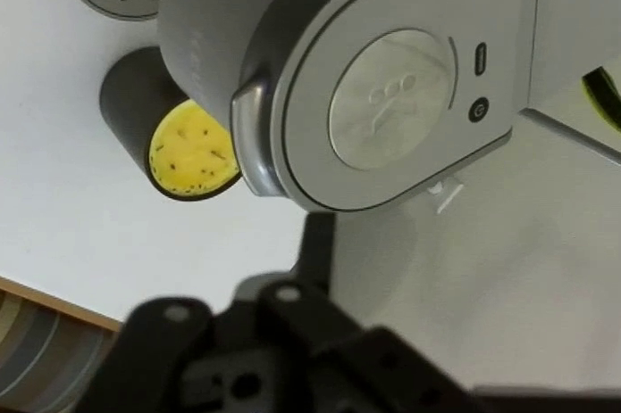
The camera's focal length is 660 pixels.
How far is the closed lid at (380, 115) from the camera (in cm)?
26.7
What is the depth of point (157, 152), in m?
0.46
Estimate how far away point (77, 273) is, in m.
0.58
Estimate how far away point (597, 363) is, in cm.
98.2
